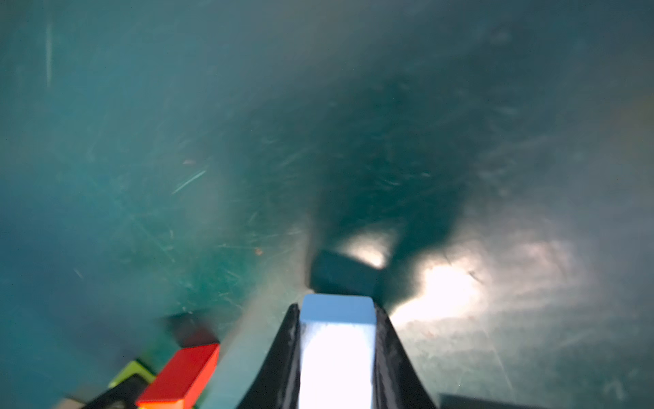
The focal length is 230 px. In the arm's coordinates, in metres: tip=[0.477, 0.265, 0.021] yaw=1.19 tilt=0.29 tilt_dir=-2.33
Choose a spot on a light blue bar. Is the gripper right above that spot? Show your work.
Light blue bar: pixel (338, 307)
Spot straight below the gripper: (337, 332)
Gap right in the image ≈ 0.001 m
Gap up in the image ≈ 0.014 m
Image right, in the arm's axes = (cos(yaw), sin(yaw)) = (cos(1.19), sin(1.19)) = (0.372, 0.928)
Image up, in the arm's axes = (-sin(yaw), cos(yaw)) = (-0.928, 0.372)
Move = gap right × image right + gap up × image up = 0.001 × (0.372, 0.928) + 0.014 × (-0.928, 0.372) = (-0.013, 0.006) m
Goal = tip + move = (0.477, 0.265) + (-0.013, 0.006) = (0.464, 0.271) m
Distance to move = √((-0.013)² + 0.006²) = 0.014 m
Lined up (within 0.02 m)? 0.014 < 0.02, so yes
